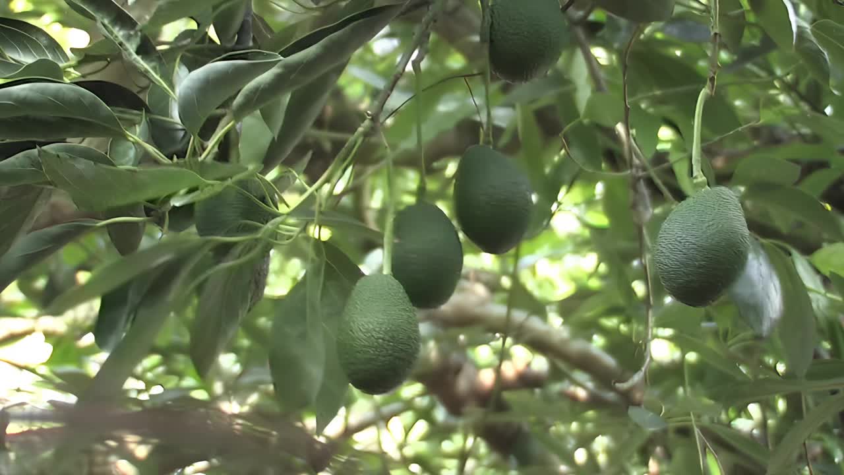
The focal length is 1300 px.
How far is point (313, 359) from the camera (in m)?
1.13
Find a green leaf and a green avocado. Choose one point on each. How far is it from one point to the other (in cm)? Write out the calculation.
Green leaf: pixel (311, 336), depth ≈ 114.1 cm
Green avocado: pixel (702, 247), depth ≈ 104.7 cm
Offset across the image ≈ 33.1 cm
Depth offset = 114.1 - 104.7 = 9.4 cm
Straight-line distance = √(offset across the image² + depth offset²) = √(33.1² + 9.4²) = 34.4 cm
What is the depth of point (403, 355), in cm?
104.0
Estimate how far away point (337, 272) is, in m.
1.21
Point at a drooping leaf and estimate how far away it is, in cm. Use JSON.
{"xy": [113, 181], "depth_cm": 101.4}
